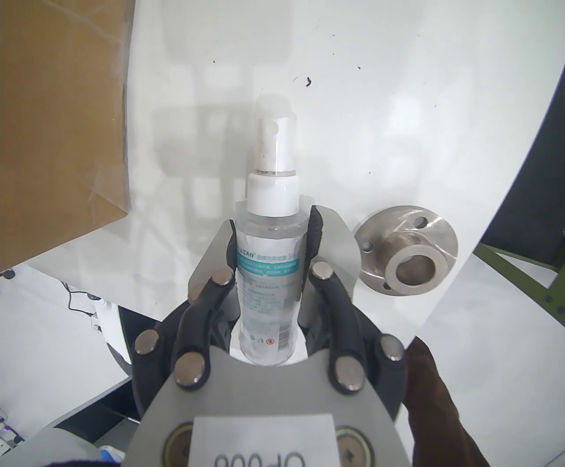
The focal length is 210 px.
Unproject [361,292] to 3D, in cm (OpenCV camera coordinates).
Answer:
(5.7, 4.5, 14.0)

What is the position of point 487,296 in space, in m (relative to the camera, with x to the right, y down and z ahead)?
(0.809, 0.273, 0.743)

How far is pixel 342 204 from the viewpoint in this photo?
12.3 cm

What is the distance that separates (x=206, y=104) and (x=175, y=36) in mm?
38

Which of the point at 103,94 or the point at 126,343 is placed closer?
the point at 103,94

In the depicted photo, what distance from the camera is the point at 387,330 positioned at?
0.15 meters

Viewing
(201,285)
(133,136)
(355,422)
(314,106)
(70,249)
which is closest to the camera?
(355,422)

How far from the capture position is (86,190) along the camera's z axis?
118mm

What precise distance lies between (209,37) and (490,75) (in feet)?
0.46

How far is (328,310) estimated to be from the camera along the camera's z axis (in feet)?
0.23

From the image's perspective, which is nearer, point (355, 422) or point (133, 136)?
point (355, 422)

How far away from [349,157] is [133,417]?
3.015 feet

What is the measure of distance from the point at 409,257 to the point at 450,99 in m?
0.08

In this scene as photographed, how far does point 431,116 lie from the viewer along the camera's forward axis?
9.8cm

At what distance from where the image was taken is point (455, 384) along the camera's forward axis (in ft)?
2.94

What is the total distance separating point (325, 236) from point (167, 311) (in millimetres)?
164

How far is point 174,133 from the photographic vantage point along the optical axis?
127 millimetres

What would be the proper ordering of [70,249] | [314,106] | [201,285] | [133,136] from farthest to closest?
[70,249], [133,136], [314,106], [201,285]

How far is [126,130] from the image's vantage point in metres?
0.13

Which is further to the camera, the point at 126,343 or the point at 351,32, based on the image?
the point at 126,343

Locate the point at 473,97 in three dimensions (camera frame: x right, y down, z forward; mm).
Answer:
(94, -61, 92)

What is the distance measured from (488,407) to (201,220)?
162.7 cm

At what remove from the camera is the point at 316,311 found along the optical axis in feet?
0.26
